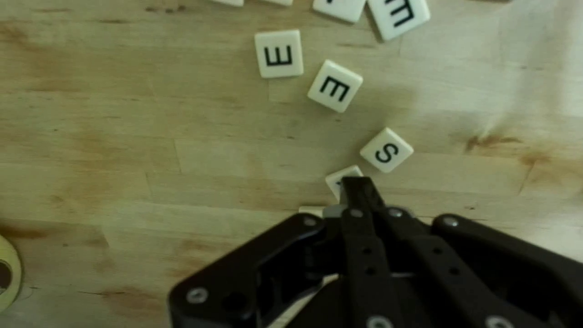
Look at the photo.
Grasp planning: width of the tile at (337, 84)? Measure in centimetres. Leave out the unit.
1.9
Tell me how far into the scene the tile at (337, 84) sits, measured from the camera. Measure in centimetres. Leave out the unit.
14.6
